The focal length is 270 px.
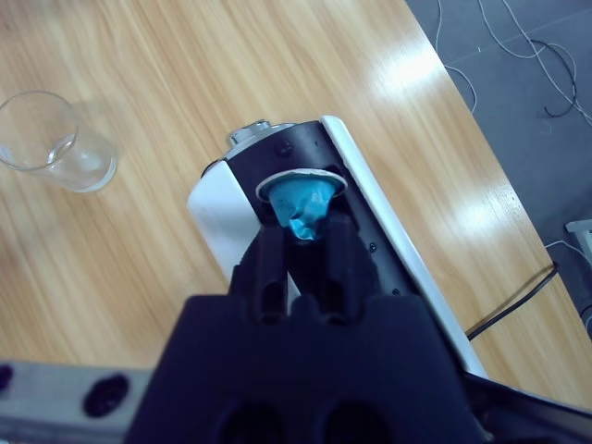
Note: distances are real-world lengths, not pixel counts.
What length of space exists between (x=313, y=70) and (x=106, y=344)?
0.412 metres

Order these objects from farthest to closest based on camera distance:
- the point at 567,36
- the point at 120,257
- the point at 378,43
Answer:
the point at 567,36 → the point at 378,43 → the point at 120,257

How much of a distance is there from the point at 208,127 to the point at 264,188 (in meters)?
0.266

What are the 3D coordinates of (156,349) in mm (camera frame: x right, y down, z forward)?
(-158, 123, 295)

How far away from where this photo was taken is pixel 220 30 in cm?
35.2

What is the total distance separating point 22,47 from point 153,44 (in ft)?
0.491

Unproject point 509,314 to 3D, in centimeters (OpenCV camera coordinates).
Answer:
(29.3, 11.5, 38.8)

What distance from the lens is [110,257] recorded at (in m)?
0.296

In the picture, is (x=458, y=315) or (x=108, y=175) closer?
(x=108, y=175)

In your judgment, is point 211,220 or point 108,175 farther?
point 108,175

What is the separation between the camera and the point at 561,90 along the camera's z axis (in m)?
1.515

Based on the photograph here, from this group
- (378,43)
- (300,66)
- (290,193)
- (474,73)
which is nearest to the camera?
(290,193)

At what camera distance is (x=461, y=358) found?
12.8 centimetres

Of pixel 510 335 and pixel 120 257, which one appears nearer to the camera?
pixel 120 257

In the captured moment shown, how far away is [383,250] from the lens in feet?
0.425

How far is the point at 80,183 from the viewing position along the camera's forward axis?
0.909ft

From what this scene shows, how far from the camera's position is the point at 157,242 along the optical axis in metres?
0.308

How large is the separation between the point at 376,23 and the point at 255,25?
17.9 centimetres

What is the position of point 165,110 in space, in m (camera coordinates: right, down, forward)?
(-0.165, -0.148, 0.327)

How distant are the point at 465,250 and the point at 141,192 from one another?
0.425 metres

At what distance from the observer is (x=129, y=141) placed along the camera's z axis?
31.5 centimetres

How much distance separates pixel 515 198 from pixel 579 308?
1502 millimetres

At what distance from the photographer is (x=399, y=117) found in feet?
1.281
